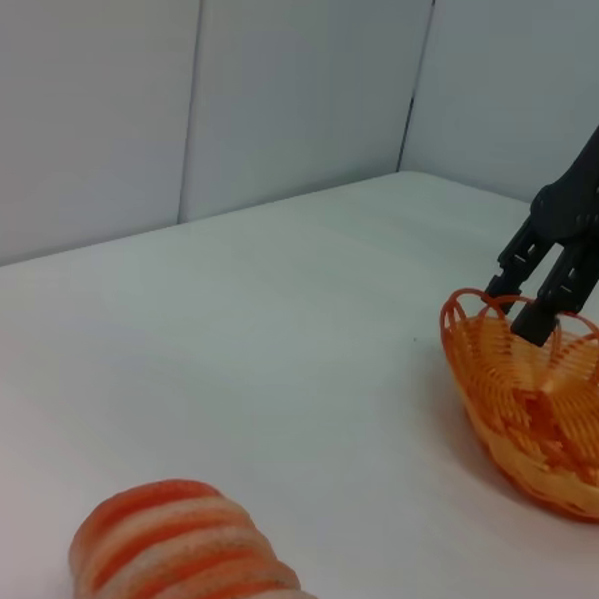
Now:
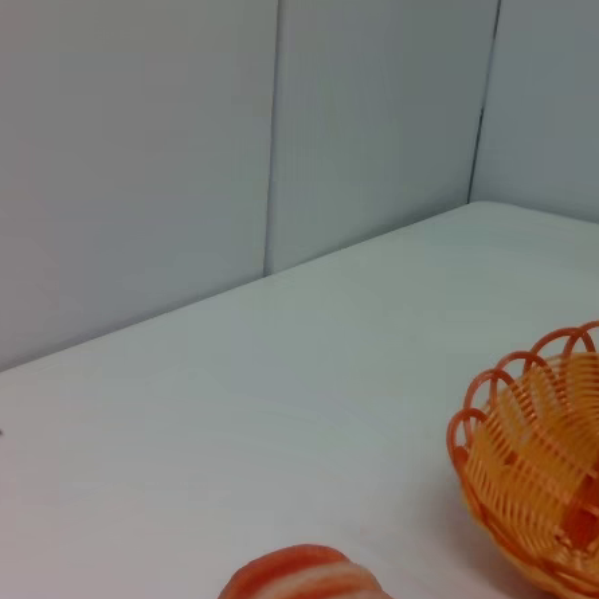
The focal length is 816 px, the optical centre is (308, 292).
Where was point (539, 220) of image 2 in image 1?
[465, 194]
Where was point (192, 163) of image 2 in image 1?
[105, 93]
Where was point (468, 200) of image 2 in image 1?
[397, 169]
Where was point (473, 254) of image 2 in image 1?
[396, 220]
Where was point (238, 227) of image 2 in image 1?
[152, 169]
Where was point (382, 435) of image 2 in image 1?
[281, 385]
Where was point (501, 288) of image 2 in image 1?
[420, 253]
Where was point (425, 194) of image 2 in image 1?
[353, 157]
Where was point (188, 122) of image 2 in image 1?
[102, 48]
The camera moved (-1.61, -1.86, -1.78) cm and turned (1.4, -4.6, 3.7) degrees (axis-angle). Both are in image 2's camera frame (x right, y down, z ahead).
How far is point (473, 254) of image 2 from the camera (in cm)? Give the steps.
Same point in image 1: (396, 220)
Lens distortion: small
Without the rotation = (396, 220) rotated by (-1.4, 4.6, -3.7) degrees = (458, 232)
Disparity in y = 232 − 254 = -22 px
Pixels from centre = 232 − 292 = -60 px
Depth = (focal length × move down − pixels from centre × move ahead) ÷ disparity = (816 × (-1.86) − (-60) × (-1.78)) ÷ (-22) = (-1517.76 − 106.8) ÷ (-22) = -1624.56 ÷ (-22) = 73.8 cm
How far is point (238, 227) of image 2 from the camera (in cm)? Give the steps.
Same point in image 1: (152, 169)
Lens distortion: small
Without the rotation = (152, 169) rotated by (-1.4, 4.6, -3.7) degrees = (213, 199)
Disparity in y = 199 − 227 = -28 px
Pixels from centre = 199 − 292 = -93 px
Depth = (focal length × move down − pixels from centre × move ahead) ÷ disparity = (816 × (-1.86) − (-93) × (-1.78)) ÷ (-28) = (-1517.76 − 165.54) ÷ (-28) = -1683.3 ÷ (-28) = 60.1 cm
